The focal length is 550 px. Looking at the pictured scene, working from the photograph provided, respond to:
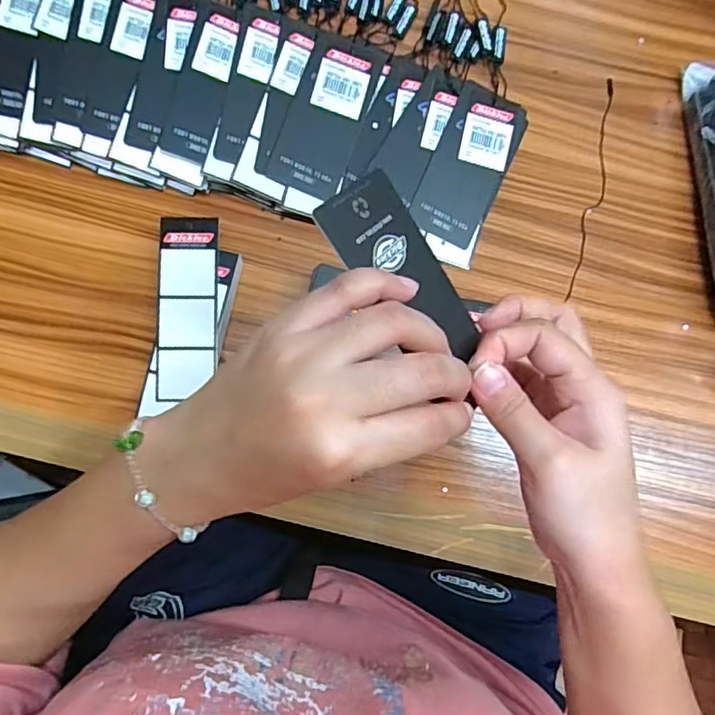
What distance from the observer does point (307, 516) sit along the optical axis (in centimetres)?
35.4

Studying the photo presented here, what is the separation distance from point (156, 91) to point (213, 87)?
37 mm

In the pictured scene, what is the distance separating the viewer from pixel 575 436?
23.1 centimetres

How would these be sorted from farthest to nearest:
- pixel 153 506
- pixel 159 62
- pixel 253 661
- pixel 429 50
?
pixel 429 50, pixel 159 62, pixel 253 661, pixel 153 506

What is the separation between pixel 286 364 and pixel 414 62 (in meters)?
0.31

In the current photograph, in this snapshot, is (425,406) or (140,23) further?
(140,23)

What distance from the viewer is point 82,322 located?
0.37m

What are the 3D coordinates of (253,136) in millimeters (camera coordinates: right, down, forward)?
(-70, -147, 381)

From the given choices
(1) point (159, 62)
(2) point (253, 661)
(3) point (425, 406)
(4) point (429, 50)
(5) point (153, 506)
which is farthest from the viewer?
(4) point (429, 50)

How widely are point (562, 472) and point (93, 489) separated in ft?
0.67

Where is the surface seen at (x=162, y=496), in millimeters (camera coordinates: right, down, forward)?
(-81, 58, 225)

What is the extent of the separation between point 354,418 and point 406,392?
2.0cm

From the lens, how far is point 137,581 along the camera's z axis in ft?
1.35

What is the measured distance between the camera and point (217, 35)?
38.4cm

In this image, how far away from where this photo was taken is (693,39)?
439 mm

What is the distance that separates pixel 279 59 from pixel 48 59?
0.500 feet

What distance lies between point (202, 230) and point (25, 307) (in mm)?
130

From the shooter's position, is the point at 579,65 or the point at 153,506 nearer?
the point at 153,506

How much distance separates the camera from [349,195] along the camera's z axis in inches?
8.90

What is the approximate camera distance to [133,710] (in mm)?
223

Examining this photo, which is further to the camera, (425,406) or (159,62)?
(159,62)

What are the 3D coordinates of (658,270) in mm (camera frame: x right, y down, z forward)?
(216, -61, 409)

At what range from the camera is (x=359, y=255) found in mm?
222
